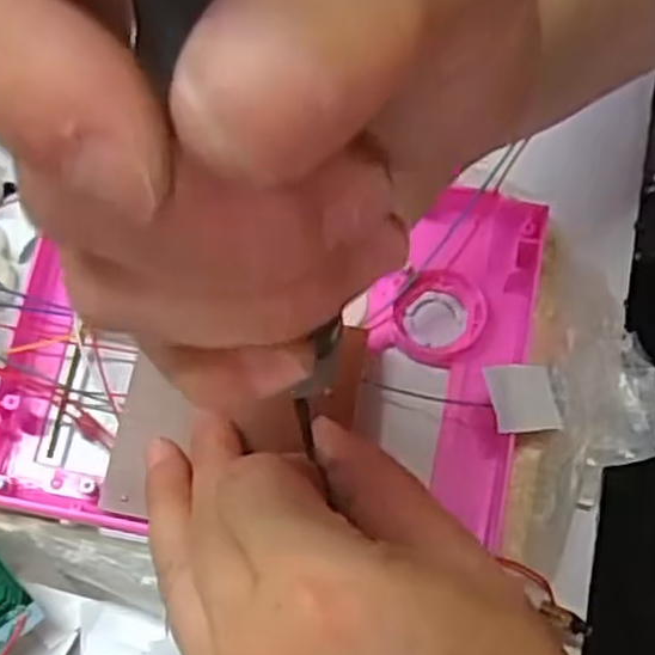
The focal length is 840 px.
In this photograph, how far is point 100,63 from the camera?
0.322ft

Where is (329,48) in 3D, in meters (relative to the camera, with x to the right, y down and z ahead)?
(0.000, -0.028, 0.097)

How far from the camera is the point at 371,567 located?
17.9 centimetres

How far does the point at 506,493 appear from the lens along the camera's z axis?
0.261m

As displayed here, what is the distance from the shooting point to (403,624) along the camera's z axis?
0.175 meters

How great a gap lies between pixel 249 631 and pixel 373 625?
0.029 meters

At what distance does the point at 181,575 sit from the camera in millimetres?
209

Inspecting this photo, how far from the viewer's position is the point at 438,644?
0.176m

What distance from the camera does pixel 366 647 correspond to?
17.2 cm

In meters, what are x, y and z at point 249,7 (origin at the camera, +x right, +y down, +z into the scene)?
(-0.009, -0.033, 0.098)

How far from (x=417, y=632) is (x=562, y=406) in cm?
12.5

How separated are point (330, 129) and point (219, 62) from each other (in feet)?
0.045

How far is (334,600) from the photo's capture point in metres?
0.171

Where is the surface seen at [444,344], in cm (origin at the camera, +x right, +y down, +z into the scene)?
(3.7, 0.8, 28.5)

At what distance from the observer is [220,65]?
94 mm
